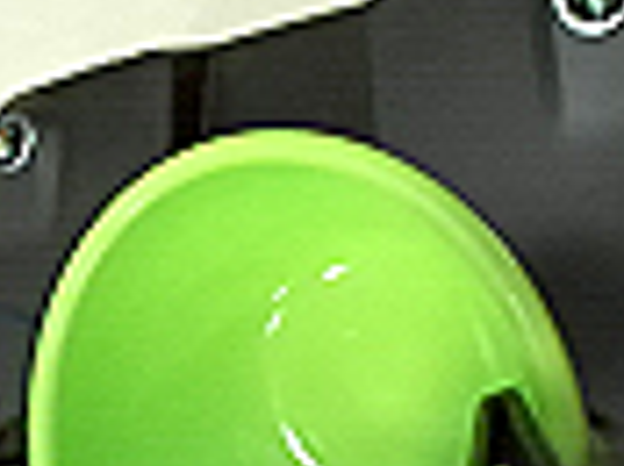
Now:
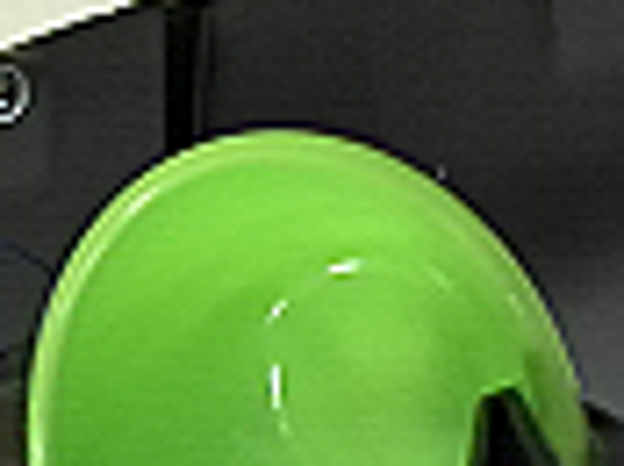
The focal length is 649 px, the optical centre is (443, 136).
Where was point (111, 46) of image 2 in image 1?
[117, 93]
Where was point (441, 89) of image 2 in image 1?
[446, 142]
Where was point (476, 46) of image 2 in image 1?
[482, 100]
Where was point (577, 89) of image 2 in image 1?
[583, 145]
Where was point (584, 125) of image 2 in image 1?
[590, 181]
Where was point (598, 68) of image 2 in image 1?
[604, 124]
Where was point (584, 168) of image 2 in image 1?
[590, 225]
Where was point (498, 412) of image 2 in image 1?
on the gripper
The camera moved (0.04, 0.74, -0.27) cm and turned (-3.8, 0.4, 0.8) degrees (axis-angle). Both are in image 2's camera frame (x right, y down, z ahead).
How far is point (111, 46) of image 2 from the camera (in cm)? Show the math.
Same point in image 1: (117, 93)
Lens distortion: small
Without the rotation = (117, 93) rotated by (3.8, -0.4, -0.8) degrees = (108, 54)
Shift in y = 54 − 46 = 8 px, too small to triangulate
Estimated depth ≈ 58.1 cm
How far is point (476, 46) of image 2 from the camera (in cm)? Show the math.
Same point in image 1: (482, 100)
Lens distortion: small
Without the rotation = (482, 100) rotated by (3.8, -0.4, -0.8) degrees = (477, 56)
Shift in y = 56 − 46 = 10 px
Pixels from centre = 56 − 136 = -80 px
Depth = (focal length × move down − pixels from centre × move ahead) / shift = (649 × 0.74 − (-80) × (-0.27)) / 10 = (480.26 − 21.6) / 10 = 458.66 / 10 = 45.9 cm
